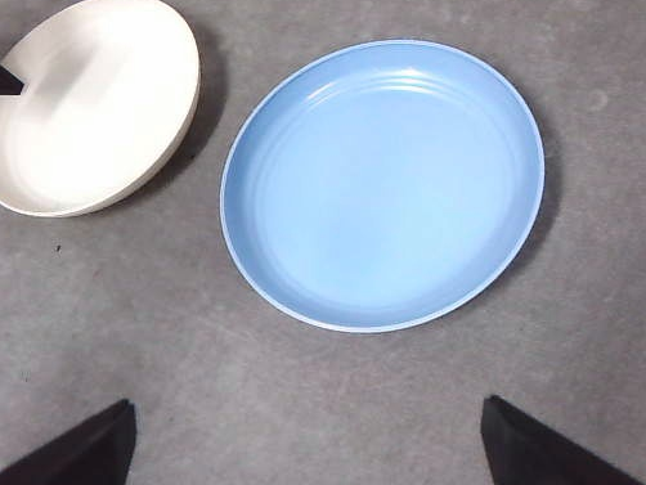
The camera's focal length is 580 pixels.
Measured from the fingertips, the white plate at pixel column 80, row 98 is 43.8 cm away.
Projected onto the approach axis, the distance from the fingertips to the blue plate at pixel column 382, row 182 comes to 27.1 cm.
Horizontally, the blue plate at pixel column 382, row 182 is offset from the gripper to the right.
